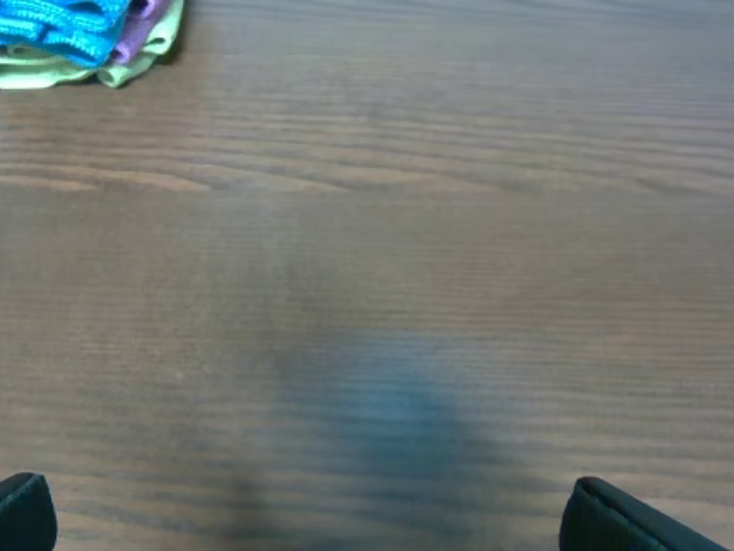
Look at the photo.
Is the lime-green cloth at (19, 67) less than 26 inches from where the fingers end? Reply YES or NO.
YES
